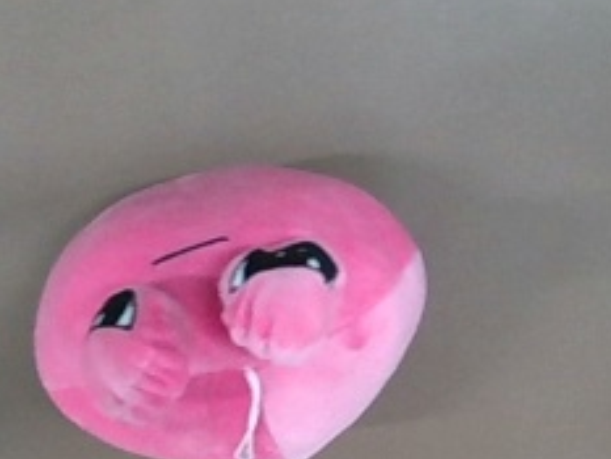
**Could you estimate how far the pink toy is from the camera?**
38.4 cm

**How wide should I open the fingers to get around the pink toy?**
15.7 cm

